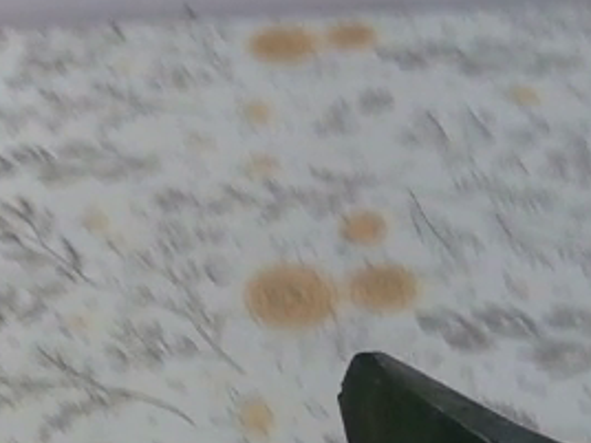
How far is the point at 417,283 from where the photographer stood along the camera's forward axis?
439mm

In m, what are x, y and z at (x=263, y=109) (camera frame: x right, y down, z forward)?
(-0.020, -0.061, 0.532)

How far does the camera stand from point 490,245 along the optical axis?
1.495 feet

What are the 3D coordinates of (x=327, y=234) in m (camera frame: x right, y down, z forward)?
(0.013, 0.006, 0.460)

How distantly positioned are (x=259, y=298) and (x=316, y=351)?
3.9cm

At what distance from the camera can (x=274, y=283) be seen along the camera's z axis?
0.437 metres

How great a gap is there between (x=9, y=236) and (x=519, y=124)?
10.38 inches

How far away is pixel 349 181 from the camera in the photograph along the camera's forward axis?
48.8cm

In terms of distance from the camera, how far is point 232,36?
588 millimetres

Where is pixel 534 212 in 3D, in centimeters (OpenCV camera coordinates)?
(10.6, -0.3, 47.2)

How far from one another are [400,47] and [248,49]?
8.6 centimetres

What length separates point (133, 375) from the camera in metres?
0.397

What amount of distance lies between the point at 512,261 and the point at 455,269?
0.025 meters

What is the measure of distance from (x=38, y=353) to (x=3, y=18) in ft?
0.942

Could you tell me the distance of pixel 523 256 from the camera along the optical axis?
45.1cm

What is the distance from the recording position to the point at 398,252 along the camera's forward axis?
452 mm

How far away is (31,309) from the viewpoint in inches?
16.65

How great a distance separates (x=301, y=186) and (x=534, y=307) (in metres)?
0.124
